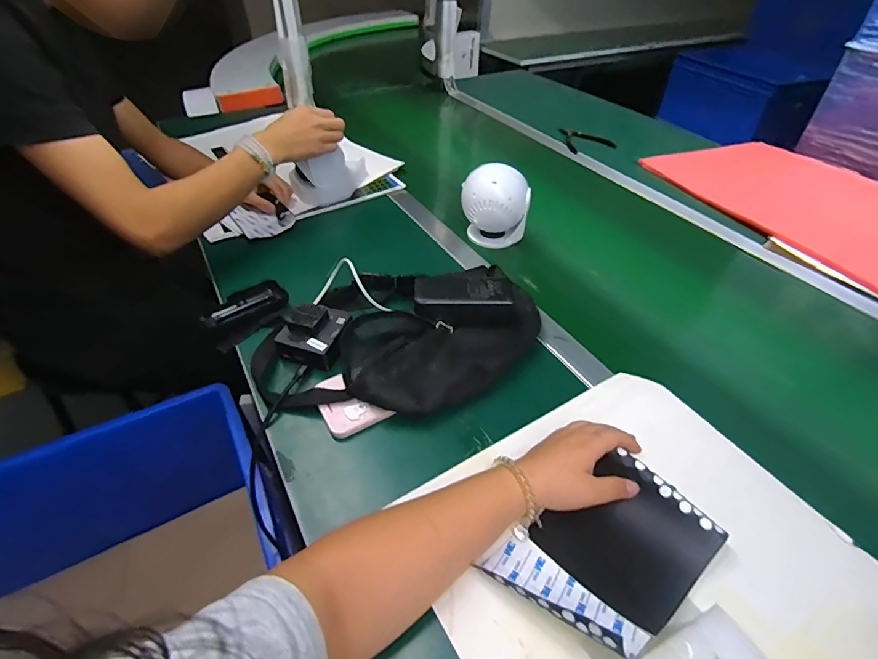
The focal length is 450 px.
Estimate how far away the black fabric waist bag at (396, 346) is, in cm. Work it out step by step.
Edges: (251, 365), (540, 330)
Actual span ~ 36.4 cm
Span in the image = sqrt((540 - 251)**2 + (365 - 330)**2) = 291 px
Distance = focal length * actual span / span in the image = 450 * 36.4 / 291 = 56.3 cm
